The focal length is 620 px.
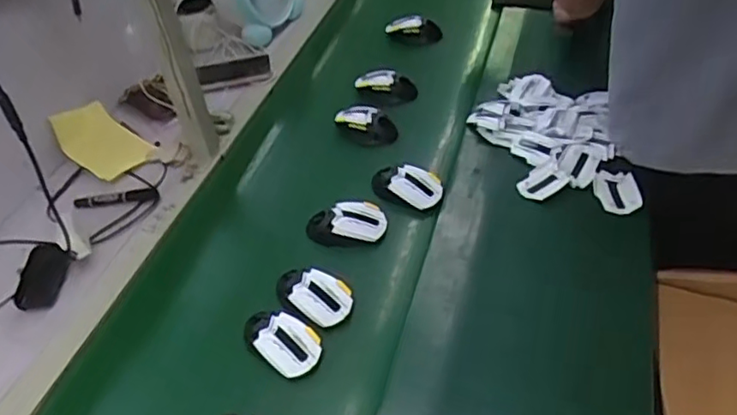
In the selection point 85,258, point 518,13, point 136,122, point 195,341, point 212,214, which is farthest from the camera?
point 518,13

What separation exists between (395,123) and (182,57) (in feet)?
1.29

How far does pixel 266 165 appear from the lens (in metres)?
1.10

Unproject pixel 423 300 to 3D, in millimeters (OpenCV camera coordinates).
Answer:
(74, 125, 831)

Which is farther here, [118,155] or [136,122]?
[136,122]

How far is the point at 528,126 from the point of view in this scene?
3.478 feet

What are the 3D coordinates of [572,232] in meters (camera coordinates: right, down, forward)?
(0.300, 0.037, 0.911)

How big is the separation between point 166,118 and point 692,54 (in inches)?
34.09

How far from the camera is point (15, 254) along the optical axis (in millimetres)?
944

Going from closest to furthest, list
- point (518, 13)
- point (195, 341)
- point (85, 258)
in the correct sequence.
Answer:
point (195, 341)
point (85, 258)
point (518, 13)

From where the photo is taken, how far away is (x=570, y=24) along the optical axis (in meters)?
1.20

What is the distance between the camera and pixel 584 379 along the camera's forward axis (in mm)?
826

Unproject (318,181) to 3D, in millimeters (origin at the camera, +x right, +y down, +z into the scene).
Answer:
(-91, -47, 1117)

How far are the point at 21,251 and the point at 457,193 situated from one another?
2.222 ft

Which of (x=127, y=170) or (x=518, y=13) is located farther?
(x=518, y=13)

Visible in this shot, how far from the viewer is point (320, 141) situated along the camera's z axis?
111.2 cm

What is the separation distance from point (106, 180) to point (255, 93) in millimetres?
336

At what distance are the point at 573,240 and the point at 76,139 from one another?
0.82m

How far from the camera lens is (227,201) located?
1.02m

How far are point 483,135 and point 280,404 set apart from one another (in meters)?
0.57

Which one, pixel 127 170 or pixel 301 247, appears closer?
pixel 301 247

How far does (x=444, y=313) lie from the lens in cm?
83.0

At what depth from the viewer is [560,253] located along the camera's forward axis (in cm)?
90.1
